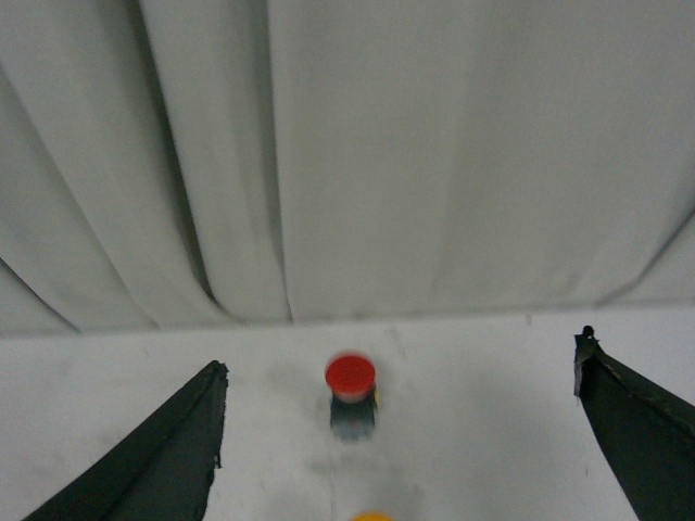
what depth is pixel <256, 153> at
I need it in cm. 29.3 centimetres.
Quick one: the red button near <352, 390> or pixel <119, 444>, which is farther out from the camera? The red button near <352, 390>.
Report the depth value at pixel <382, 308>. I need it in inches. 17.1 inches.
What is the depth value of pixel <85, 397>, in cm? 39.6 centimetres.
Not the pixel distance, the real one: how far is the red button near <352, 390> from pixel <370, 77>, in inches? 8.3 inches.
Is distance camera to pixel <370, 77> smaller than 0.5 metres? Yep.
